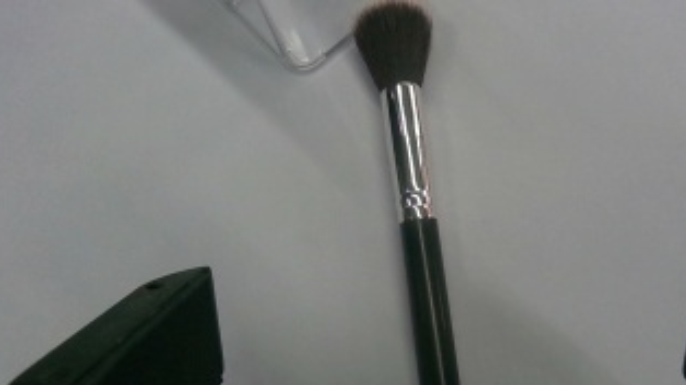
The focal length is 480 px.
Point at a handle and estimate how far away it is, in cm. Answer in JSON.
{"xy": [440, 383], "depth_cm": 13.7}
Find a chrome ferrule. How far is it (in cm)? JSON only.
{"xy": [400, 103], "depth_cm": 16.0}
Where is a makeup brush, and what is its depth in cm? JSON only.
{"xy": [392, 33], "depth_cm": 16.2}
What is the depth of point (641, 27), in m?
0.17
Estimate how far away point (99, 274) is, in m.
0.16
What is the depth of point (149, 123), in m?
0.17
